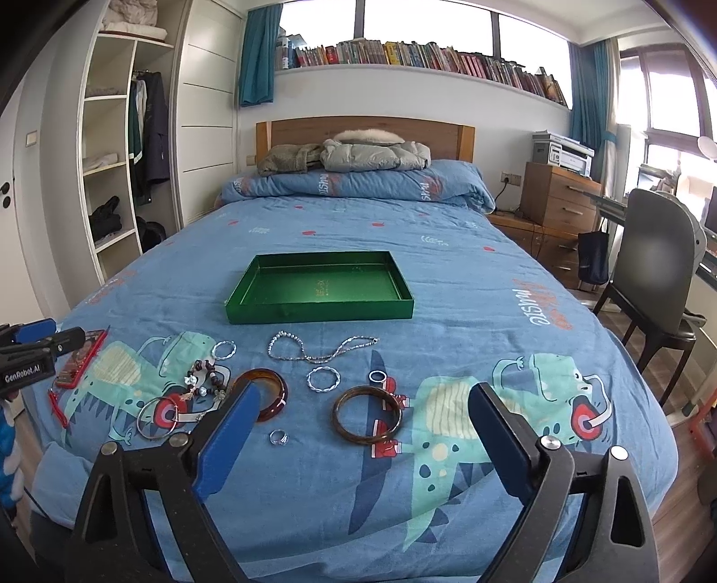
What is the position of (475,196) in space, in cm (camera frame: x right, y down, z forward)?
(61.2, -60.7, 136.7)

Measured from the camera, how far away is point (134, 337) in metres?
0.370

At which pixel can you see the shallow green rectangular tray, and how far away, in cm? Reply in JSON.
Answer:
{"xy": [319, 311], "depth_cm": 41.5}

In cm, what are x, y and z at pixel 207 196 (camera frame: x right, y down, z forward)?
(-107.6, -74.6, 155.4)

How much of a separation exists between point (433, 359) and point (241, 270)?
46.1 cm

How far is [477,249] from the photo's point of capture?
0.784 m

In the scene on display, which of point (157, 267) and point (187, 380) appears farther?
point (157, 267)

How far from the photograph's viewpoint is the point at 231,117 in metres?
1.581

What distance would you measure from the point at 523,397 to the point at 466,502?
6.64 inches

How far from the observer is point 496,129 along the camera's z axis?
1.539m

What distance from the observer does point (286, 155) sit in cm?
134.5

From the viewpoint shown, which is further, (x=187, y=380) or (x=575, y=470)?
(x=187, y=380)

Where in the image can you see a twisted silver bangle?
(323, 379)

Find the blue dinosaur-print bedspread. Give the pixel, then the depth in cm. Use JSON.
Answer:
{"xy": [314, 215], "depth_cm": 103.6}

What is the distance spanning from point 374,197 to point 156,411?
1.358m

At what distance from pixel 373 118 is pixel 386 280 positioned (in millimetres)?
1586

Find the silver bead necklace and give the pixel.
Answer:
(307, 357)

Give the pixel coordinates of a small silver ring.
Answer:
(278, 436)

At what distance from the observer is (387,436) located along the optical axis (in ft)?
0.862

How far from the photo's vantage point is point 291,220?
0.960 m

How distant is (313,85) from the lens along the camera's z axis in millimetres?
1494

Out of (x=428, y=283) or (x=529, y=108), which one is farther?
(x=529, y=108)

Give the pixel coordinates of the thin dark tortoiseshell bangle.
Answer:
(366, 415)
